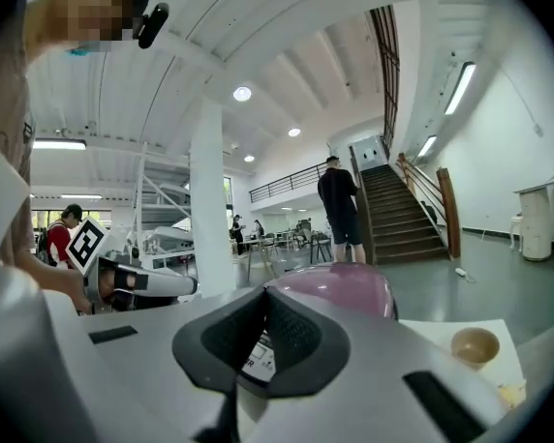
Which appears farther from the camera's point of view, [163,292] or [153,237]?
[153,237]

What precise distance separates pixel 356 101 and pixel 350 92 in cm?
57.5

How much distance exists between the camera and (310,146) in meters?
6.559

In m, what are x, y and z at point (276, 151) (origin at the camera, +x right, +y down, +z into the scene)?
(-0.003, -3.869, 7.521)

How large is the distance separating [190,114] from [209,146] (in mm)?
924

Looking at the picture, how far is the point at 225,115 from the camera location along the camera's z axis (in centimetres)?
490.6

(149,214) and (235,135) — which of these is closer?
(149,214)

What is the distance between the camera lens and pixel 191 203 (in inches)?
47.21

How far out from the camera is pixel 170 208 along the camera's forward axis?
3.671ft

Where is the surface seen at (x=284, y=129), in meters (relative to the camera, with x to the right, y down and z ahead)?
(0.402, -4.623, 6.521)

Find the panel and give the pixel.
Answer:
(258, 353)

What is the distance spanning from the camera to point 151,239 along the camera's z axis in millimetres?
1073

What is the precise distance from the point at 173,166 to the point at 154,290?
4.928 ft

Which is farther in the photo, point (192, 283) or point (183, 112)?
point (183, 112)

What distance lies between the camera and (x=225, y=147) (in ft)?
21.834

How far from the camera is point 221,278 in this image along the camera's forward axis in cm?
116.7

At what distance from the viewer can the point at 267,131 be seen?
6.413m

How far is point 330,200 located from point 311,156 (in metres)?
5.687
